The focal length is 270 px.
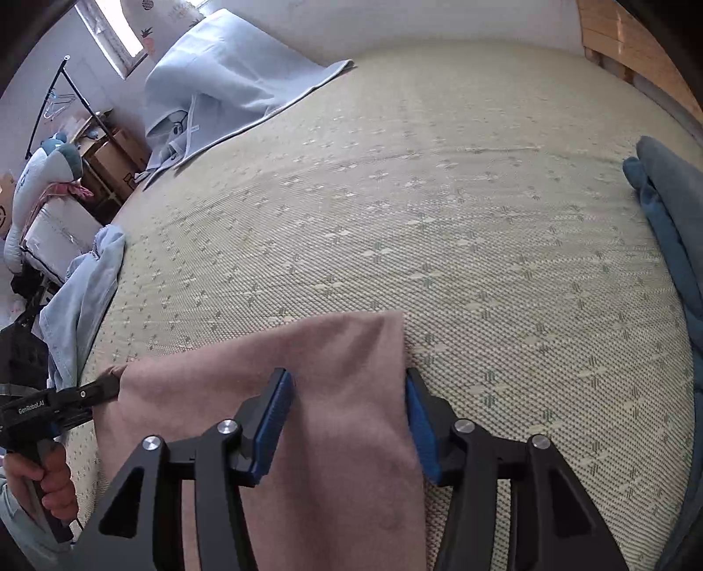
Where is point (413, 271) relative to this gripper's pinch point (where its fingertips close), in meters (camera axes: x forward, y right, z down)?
(0.034, 0.040, -0.056)

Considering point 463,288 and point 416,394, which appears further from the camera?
point 463,288

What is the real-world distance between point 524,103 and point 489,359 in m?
0.369

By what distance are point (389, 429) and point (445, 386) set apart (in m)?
0.036

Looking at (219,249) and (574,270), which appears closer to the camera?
(574,270)

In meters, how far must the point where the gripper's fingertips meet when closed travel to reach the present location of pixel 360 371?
0.006

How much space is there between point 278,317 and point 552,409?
6.85 inches

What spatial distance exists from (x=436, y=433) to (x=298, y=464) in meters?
0.073

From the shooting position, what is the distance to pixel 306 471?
10.9cm

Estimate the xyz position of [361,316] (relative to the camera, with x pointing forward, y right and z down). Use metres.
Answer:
(0.148, 0.008, 0.007)

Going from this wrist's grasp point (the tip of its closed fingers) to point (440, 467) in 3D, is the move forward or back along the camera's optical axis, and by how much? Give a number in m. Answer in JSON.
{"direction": "back", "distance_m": 0.065}

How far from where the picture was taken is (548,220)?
0.146 m

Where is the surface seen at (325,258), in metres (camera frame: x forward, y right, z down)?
(0.193, -0.016, -0.032)

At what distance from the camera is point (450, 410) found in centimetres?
8.5

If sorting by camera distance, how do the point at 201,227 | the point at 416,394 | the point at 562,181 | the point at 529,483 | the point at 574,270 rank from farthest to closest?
1. the point at 201,227
2. the point at 562,181
3. the point at 574,270
4. the point at 416,394
5. the point at 529,483

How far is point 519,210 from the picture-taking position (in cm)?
15.8

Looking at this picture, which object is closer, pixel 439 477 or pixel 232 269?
pixel 439 477

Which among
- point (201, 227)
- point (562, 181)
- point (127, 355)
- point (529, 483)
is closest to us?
point (529, 483)

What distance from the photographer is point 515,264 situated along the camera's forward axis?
0.462ft

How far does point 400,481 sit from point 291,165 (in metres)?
0.323

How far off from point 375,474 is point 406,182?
20.9 cm

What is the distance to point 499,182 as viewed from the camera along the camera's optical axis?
0.176 m

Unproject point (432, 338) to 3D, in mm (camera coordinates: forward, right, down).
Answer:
(138, 45, 19)

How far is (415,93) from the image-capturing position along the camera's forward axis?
12.43 inches

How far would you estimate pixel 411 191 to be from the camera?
0.656 feet

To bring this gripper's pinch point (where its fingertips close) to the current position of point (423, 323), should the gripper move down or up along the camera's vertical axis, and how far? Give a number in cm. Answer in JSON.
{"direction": "up", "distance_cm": 2.5}

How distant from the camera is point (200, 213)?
1.053 feet
